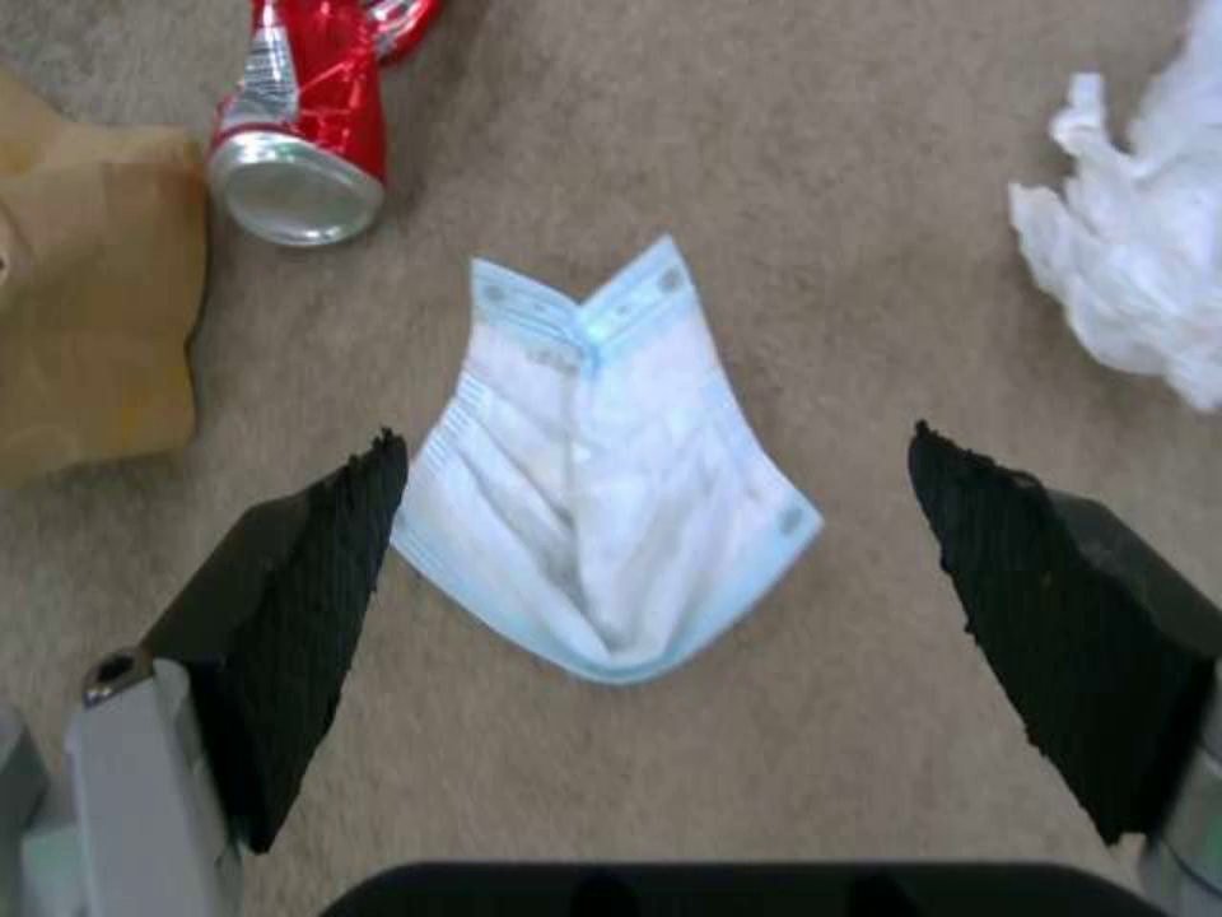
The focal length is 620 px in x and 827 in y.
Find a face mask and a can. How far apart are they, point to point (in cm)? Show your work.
Face mask: pixel (596, 501), depth: about 19.5 cm
Can: pixel (299, 142), depth: about 19.0 cm
Offset in the image plane: about 12.3 cm
Depth offset = 19.5 - 19.0 = 0.5 cm
Distance = sqrt(offset in the image plane^2 + depth offset^2) = sqrt(12.3^2 + 0.5^2) = 12.3 cm
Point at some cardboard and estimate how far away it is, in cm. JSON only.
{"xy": [103, 205], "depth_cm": 18.7}
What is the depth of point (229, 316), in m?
0.229
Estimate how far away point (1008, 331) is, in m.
0.209
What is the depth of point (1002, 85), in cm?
22.1
